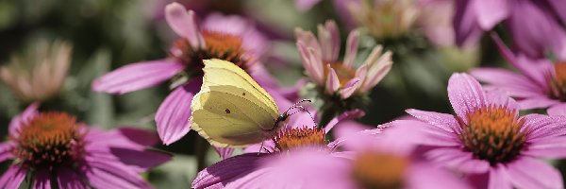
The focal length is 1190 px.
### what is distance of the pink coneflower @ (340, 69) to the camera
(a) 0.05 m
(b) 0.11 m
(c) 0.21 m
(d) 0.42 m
d

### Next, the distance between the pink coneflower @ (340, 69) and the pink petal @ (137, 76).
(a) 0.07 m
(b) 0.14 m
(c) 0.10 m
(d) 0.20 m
a

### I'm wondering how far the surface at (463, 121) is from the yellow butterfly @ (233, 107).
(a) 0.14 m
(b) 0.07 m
b

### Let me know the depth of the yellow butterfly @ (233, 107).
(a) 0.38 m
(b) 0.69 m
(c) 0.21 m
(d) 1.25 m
a

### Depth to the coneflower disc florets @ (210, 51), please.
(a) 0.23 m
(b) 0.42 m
b

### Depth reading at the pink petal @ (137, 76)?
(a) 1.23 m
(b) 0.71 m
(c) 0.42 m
c

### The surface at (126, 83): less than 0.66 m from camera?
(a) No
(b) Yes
b

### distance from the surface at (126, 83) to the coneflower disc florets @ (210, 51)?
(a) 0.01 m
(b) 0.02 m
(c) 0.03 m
c

